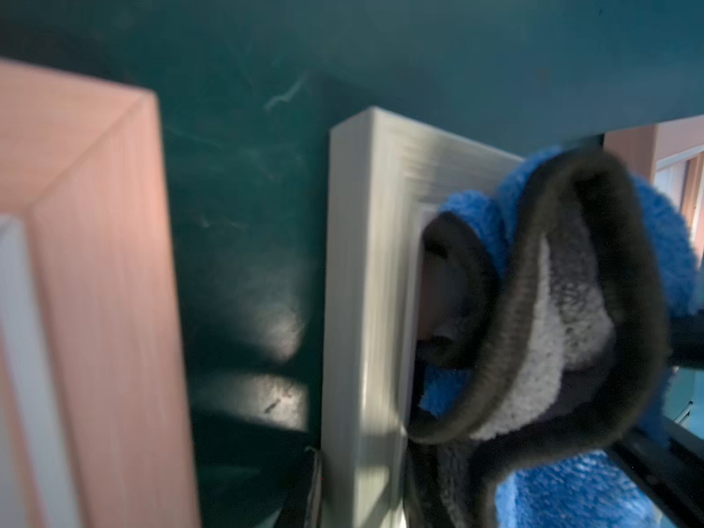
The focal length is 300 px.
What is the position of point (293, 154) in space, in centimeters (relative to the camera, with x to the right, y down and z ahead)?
(-1.4, -2.5, 7.4)

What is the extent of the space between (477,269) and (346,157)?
0.128 feet

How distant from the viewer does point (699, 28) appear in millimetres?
189

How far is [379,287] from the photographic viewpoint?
6.8cm

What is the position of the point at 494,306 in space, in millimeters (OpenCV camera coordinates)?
(33, 9, 68)

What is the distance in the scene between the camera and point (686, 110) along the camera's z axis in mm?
203

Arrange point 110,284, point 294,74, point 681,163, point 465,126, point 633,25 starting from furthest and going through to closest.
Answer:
point 681,163, point 633,25, point 465,126, point 294,74, point 110,284

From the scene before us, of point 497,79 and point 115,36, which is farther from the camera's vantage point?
point 497,79

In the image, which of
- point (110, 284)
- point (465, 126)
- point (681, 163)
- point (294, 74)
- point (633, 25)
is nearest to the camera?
point (110, 284)

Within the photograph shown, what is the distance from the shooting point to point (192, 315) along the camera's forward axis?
0.069 metres

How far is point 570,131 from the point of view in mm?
134

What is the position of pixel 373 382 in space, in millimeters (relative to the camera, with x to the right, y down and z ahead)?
(5, 27, 71)

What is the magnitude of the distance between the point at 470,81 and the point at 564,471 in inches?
4.65

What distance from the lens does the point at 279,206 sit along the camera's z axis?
0.075 metres

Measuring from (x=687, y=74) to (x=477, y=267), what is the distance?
26.0 cm

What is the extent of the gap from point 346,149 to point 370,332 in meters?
0.041

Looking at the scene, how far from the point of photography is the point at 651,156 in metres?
0.141

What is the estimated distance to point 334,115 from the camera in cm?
7.8

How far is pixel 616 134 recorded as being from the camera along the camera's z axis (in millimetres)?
149

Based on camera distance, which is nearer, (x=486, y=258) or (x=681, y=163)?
(x=486, y=258)

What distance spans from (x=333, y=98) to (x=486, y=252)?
0.052 meters

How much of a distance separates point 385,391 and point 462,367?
20 mm

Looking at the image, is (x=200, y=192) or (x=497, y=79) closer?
(x=200, y=192)
